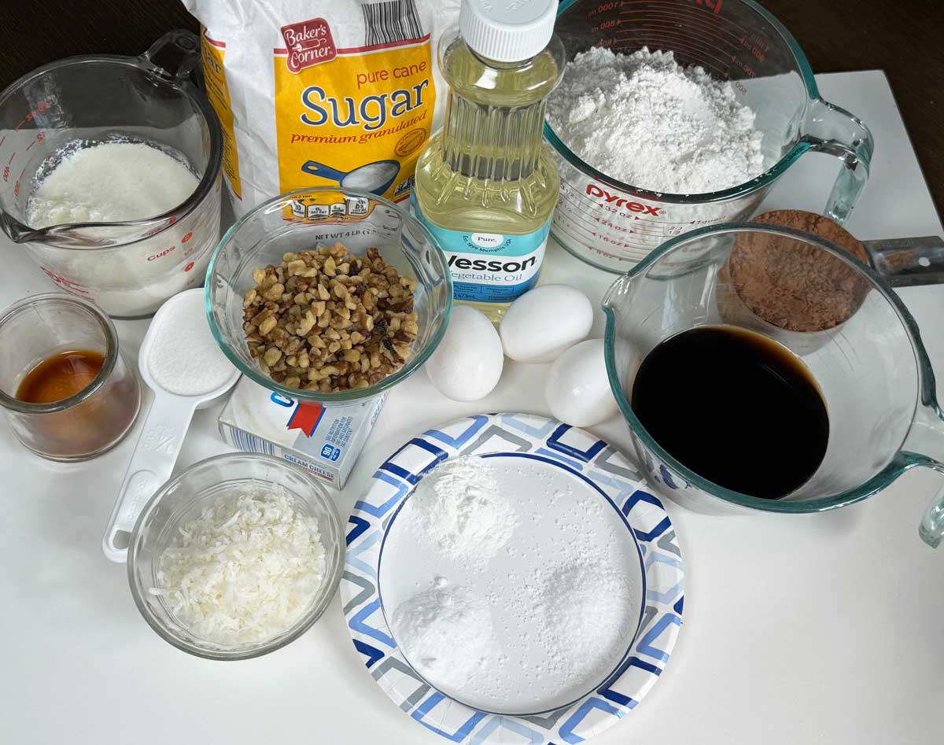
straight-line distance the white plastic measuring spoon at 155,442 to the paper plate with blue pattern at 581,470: 0.22m
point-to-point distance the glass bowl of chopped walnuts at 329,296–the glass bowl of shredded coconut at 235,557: 0.14m
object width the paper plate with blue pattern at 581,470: 0.18m
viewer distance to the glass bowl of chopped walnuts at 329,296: 0.76m
